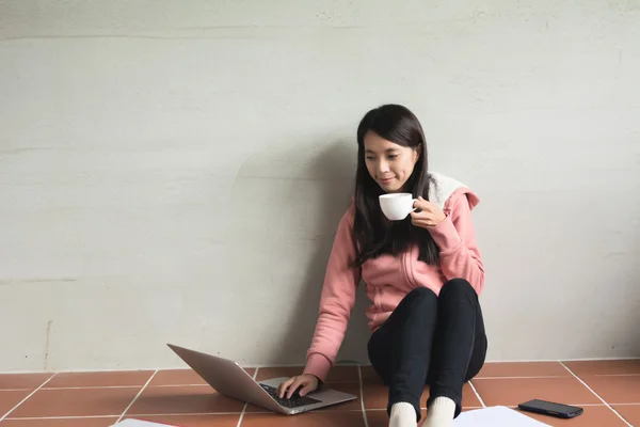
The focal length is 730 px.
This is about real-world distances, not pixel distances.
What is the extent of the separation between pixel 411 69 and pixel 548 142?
49 centimetres

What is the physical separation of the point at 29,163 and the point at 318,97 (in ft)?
3.11

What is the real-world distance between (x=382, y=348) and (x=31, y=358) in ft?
3.90

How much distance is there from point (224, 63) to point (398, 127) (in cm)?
61

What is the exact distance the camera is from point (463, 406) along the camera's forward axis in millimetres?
1943

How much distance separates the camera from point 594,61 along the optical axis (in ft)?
7.54

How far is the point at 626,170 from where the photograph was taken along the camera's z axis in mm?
2340

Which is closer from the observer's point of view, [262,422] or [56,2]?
[262,422]

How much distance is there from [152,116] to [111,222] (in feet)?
1.19

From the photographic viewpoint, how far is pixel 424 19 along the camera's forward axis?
2287 mm

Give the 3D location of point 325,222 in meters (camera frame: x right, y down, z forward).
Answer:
(0.02, 0.03, 2.37)

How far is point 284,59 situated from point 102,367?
116 cm

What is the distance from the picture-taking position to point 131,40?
90.7 inches

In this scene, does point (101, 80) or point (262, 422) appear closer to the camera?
point (262, 422)

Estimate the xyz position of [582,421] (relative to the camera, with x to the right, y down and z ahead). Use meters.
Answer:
(0.65, 0.51, 1.81)

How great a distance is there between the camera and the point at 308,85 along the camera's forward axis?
2316 millimetres

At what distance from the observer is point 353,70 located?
2307 millimetres

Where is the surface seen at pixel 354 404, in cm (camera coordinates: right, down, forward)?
(9, 52, 200)

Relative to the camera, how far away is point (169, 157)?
2.34 m

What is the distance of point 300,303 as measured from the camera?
2391 mm
